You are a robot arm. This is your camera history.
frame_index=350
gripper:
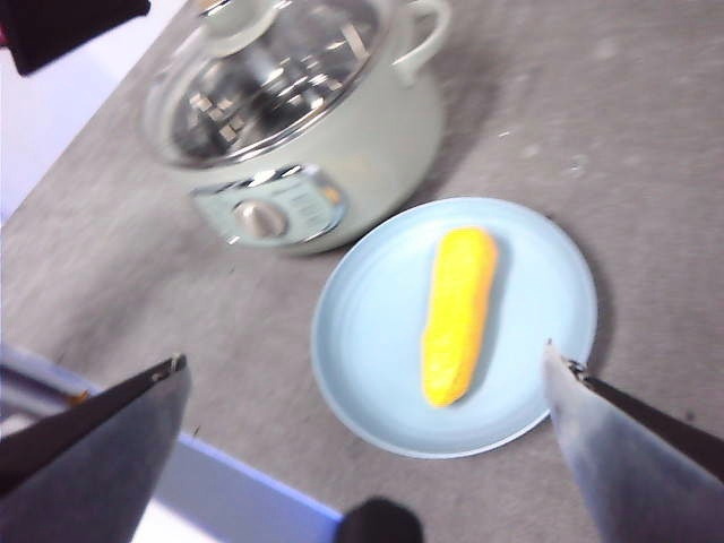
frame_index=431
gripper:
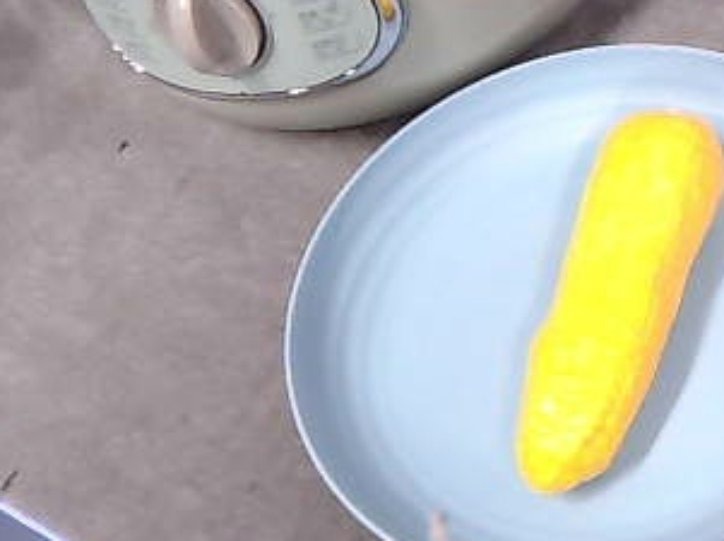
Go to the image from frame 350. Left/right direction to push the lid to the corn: right.
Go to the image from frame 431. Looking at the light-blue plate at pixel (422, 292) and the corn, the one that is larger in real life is the light-blue plate.
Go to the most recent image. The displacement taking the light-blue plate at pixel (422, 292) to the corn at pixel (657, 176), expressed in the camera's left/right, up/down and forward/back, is 7 centimeters to the right, 3 centimeters up and 5 centimeters back.
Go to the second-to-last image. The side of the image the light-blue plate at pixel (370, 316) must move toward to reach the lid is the left.
